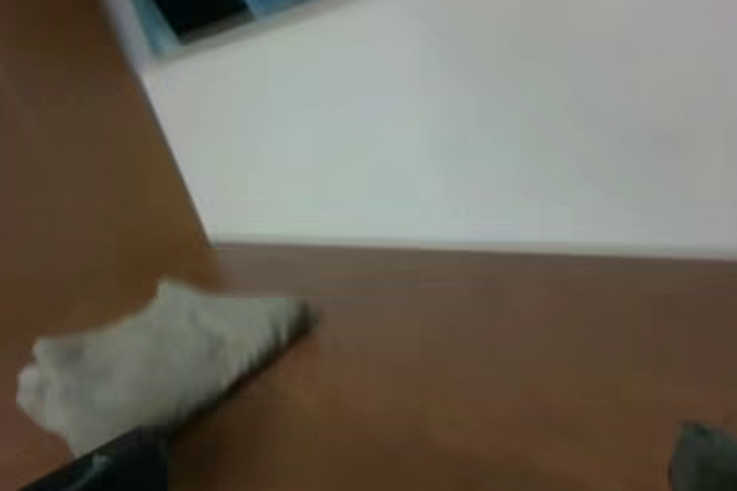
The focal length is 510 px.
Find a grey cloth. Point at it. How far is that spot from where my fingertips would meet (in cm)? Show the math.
Where the fingertips would meet: at (414, 465), depth ~ 9.5 cm
Grey cloth: at (130, 374), depth ~ 56.4 cm
Forward = object depth - fingertip depth = 56.4 - 9.5 = 46.9 cm
Right of the fingertips ~ -31.6 cm
Down from the fingertips ~ 7.3 cm
Total distance = sqrt(forward**2 + right**2 + down**2) = sqrt(46.9**2 + (-31.6)**2 + 7.3**2) = 57.0 cm
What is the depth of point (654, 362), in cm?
43.0
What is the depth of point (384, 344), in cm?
55.5
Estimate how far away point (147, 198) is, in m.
1.01
